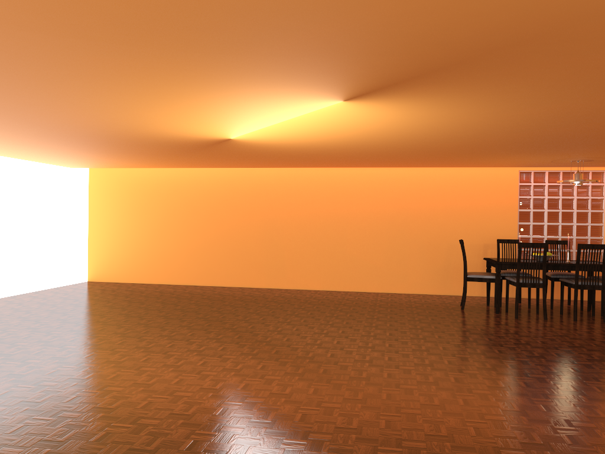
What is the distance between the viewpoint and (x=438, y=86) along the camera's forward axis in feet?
9.11

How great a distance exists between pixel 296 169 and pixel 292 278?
1.56 m

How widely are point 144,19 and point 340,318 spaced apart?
12.9 feet

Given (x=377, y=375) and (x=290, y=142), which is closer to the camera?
(x=377, y=375)

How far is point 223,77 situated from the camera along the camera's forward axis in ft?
8.79

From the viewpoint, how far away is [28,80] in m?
2.80

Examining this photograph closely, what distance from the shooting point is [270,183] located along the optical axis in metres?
7.63

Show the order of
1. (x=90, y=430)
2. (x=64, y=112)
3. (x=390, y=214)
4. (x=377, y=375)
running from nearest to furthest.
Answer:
(x=90, y=430) → (x=377, y=375) → (x=64, y=112) → (x=390, y=214)

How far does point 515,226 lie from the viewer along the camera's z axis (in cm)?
706

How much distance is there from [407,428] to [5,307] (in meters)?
4.89

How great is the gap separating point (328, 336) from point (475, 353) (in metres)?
1.22

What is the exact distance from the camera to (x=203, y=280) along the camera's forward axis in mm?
7822

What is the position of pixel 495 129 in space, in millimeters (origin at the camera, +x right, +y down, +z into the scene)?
(1485, -748, 4034)

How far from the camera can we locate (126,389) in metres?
3.03

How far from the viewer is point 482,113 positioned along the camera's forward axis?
3438 millimetres

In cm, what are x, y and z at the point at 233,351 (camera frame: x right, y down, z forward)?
(-52, 94, 394)

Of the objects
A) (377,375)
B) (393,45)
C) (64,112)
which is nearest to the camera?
(393,45)

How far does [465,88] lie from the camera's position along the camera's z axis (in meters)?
2.83

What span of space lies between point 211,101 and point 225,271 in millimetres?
4781

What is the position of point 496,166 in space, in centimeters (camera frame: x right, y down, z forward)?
(244, -76, 658)

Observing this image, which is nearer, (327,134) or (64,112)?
(64,112)

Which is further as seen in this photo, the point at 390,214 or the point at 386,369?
the point at 390,214

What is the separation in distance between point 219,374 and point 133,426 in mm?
902
